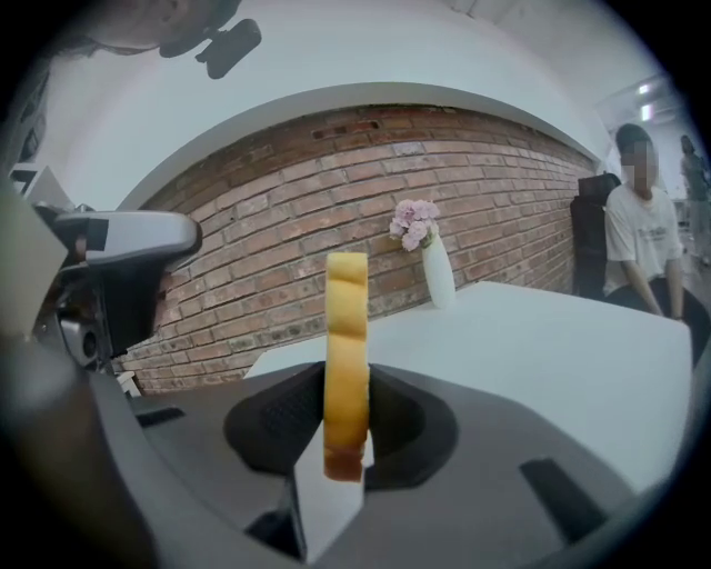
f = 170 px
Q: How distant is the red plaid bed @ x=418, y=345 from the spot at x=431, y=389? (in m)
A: I can't answer that: there isn't a red plaid bed in the photo.
Q: Find the depth of the spot at x=410, y=218. (in m)
A: Roughly 0.385 m from the viewpoint.
Q: how about the spot at x=221, y=219, is it farther than 0.17 m from the camera
(Y/N)
A: Y
Q: Next, the distance between the spot at x=368, y=161 and the bread @ x=347, y=345. (in m)
A: About 0.539 m, straight-line.
